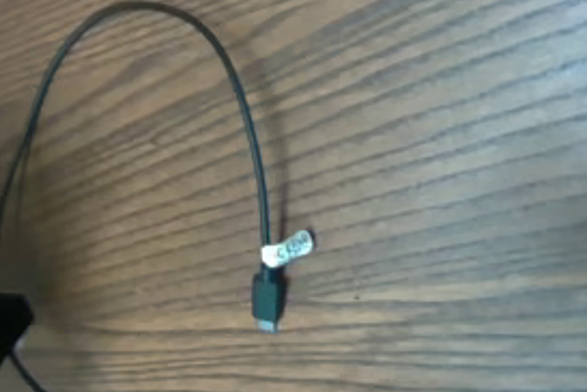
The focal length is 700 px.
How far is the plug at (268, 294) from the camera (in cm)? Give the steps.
True size ≈ 2.8 cm
Endpoints: (268, 268), (268, 330)
Size in the image = 330 − 268 = 62 px
Distance from the camera = focal length × true size / size in the image = 700 × 2.8 / 62 = 31.6 cm
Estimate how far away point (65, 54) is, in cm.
33.9
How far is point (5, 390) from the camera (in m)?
0.398
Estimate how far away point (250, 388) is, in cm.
32.4
